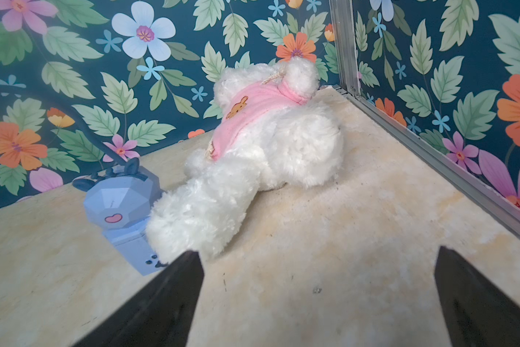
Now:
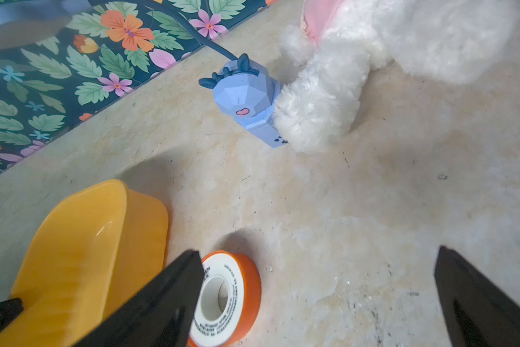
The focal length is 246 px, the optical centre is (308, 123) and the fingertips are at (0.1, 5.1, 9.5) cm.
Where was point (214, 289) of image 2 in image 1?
out of view
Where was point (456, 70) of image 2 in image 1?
[304, 168]
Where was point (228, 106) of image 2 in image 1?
[98, 210]
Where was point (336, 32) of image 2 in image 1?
[233, 152]
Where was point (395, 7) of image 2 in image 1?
[271, 129]
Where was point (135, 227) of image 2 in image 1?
out of view
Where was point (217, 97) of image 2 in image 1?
[88, 199]
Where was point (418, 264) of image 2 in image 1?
out of view
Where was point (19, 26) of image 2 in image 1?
out of view
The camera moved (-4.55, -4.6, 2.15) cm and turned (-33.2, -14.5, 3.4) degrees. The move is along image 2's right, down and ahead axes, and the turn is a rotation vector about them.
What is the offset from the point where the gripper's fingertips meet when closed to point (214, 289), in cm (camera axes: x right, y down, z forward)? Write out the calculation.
Match in image 1: out of view, so can't triangulate
Estimated depth ≈ 23.3 cm
Right of the camera ≈ -8.9 cm
Down from the camera ≈ 14.7 cm
Offset = (right, down, depth) - fingertips = (-8.9, 14.7, 23.3) - (0.1, 5.1, 9.5) = (-9.0, 9.6, 13.8) cm
If I closed now, would that point be between the fingertips? no
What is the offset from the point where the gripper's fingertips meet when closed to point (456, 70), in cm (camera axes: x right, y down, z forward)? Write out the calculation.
Match in image 1: (304, 168)
Lens distortion: small
Without the rotation = (304, 168) rotated by (33.2, 14.5, -3.4) degrees = (370, 16)
Shift in x = 370 - 456 = -86 px
Pixels from centre = 370 - 308 = 62 px
Depth = (focal length · move right - pixels from centre · move ahead) / shift = (246 · (-4.55) - 62 · 2.15) / (-86) = (-1119.3 - 133.3) / (-86) = -1252.6 / (-86) = 14.6 cm
Right of the camera ≈ 8.8 cm
Down from the camera ≈ -2.9 cm
Offset = (right, down, depth) - fingertips = (8.8, -2.9, 14.6) - (0.1, 5.1, 9.5) = (8.7, -8.0, 5.1) cm
If I closed now, would that point be between the fingertips? no
